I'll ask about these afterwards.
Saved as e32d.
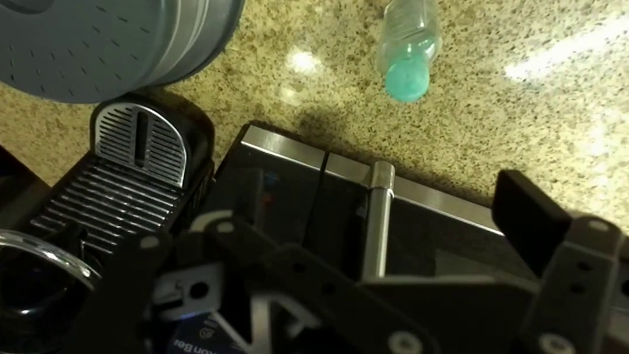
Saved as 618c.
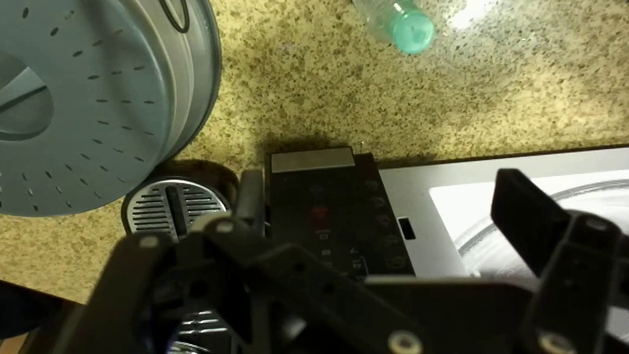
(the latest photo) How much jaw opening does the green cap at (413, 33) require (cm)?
I'd say 2.5cm.
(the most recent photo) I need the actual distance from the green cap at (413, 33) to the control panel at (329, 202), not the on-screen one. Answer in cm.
approx 14.7cm
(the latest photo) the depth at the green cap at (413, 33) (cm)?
Its depth is about 23.2cm.
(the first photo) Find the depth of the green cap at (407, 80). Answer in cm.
Maybe 22.2cm.
